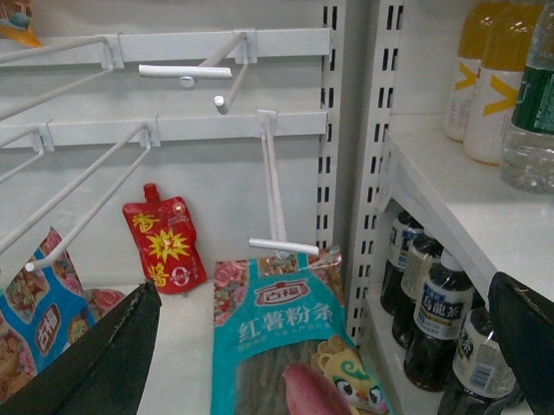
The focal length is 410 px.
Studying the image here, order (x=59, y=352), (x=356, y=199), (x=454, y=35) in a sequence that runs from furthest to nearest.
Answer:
1. (x=356, y=199)
2. (x=454, y=35)
3. (x=59, y=352)

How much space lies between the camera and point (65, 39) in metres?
0.435

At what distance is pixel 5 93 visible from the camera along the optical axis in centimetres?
48.3

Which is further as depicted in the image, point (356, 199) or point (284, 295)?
point (356, 199)

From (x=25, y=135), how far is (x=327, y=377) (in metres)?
0.454

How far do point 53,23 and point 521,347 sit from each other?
52.1 centimetres

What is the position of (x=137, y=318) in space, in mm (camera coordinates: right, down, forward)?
(-30, 24, 85)

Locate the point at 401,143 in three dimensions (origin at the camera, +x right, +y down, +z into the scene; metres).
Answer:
(0.160, -0.082, 0.512)

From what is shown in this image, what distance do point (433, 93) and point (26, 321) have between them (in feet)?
1.712

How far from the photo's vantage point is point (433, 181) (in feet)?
1.360

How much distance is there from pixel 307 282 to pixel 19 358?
358 millimetres

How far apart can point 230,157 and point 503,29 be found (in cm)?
34.9

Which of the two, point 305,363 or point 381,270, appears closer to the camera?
point 305,363

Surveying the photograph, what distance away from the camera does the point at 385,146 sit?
0.560m

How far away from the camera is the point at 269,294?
1.858 feet

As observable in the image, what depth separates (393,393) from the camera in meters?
0.544

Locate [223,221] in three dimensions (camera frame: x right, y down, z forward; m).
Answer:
(-0.081, 0.022, 0.608)

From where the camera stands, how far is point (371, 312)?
2.193 feet

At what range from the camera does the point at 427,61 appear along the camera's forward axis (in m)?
0.511

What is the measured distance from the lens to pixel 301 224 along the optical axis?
2.062 ft

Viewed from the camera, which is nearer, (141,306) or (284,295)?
(141,306)

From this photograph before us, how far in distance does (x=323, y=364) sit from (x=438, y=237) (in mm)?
191

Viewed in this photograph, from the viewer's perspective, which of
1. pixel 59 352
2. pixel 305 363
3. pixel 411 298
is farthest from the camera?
pixel 411 298
